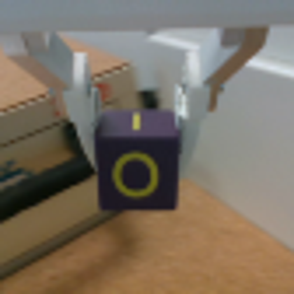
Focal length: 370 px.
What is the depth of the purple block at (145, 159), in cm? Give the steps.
Physical span ~ 3.6 cm
Edge pixels: (99, 159), (176, 159)
Apparent span = 176 - 99 = 77 px
Depth = focal length * physical span / apparent span = 370 * 3.6 / 77 = 17.3 cm
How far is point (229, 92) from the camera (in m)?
0.38
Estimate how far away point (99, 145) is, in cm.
16.8
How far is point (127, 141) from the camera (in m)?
0.17
